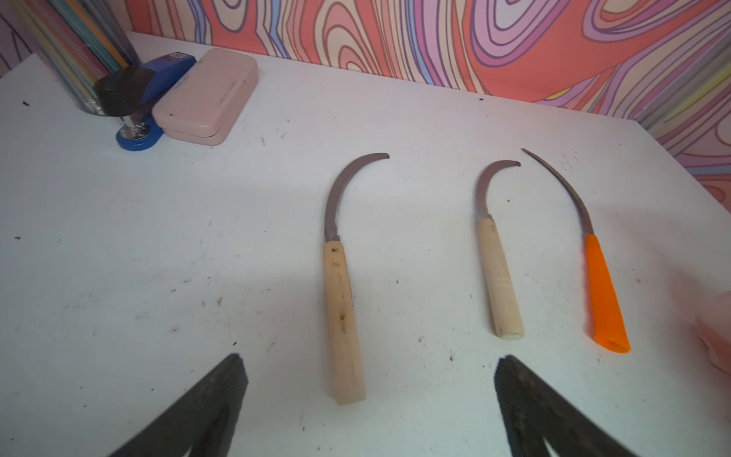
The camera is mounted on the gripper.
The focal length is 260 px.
From the look of it, the spot at pixel (172, 69) is 30.9 cm from the camera.
As the crow flies, the spot at pixel (184, 229) to the spot at pixel (340, 406) is 20.8 cm.
Of the spot at pixel (340, 406) and the spot at pixel (540, 85), the more remote from the camera is the spot at pixel (540, 85).
The spot at pixel (172, 69) and the spot at pixel (540, 85) sit about 67.1 cm from each other.
From the viewpoint of this photo, the spot at pixel (93, 155) is 27.2 cm away.
In this image, the depth of the spot at pixel (212, 409) is roughly 7.7 cm.
In camera coordinates, the spot at pixel (429, 29) has a depth of 46.5 cm.
